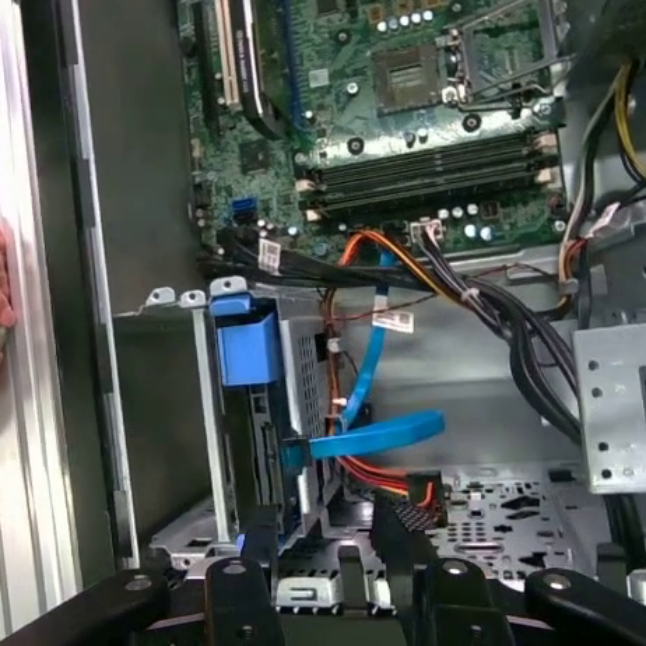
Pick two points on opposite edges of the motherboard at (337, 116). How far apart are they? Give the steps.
Physical size ≈ 25.3 cm
Endpoints: (188, 119), (562, 113)
Size in the image = √((562 − 188)² + (119 − 113)²) = 374 px
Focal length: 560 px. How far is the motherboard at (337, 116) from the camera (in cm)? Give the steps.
Distance = focal length × physical size / size in the image = 560 × 25.3 / 374 = 37.9 cm
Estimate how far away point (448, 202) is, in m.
0.35
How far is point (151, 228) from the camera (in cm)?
32.5
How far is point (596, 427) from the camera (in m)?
0.20
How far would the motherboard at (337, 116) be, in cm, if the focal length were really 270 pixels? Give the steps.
Distance = focal length × physical size / size in the image = 270 × 25.3 / 374 = 18.3 cm
